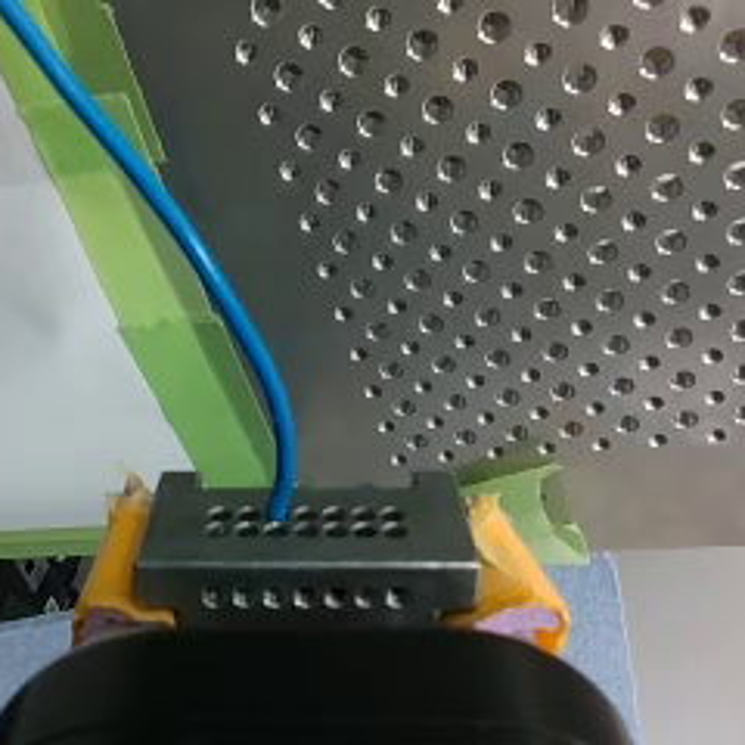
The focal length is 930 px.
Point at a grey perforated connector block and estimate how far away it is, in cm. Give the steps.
Location: (364, 563)
Endpoints: (144, 549), (473, 549)
Apparent span = 473 - 144 = 329 px
True span ≈ 3.9 cm
Distance = focal length * true span / apparent span = 930 * 3.9 / 329 = 11.0 cm
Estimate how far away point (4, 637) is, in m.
0.48
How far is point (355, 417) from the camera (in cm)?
37.9
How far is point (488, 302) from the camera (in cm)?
32.5
